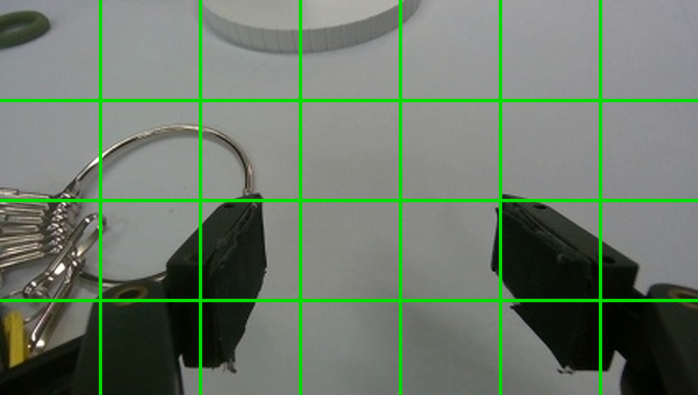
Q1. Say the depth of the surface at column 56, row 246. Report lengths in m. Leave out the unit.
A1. 0.146

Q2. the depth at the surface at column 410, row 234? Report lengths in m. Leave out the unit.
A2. 0.151

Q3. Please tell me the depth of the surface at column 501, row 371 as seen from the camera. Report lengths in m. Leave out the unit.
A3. 0.119

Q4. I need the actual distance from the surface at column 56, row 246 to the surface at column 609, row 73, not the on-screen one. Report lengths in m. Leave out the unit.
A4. 0.295

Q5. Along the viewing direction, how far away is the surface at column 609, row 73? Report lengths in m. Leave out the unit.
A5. 0.207

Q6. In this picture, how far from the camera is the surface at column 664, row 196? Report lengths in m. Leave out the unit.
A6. 0.157

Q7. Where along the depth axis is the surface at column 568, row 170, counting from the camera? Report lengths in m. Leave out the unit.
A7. 0.167

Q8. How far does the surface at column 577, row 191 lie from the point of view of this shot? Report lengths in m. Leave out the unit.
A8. 0.160

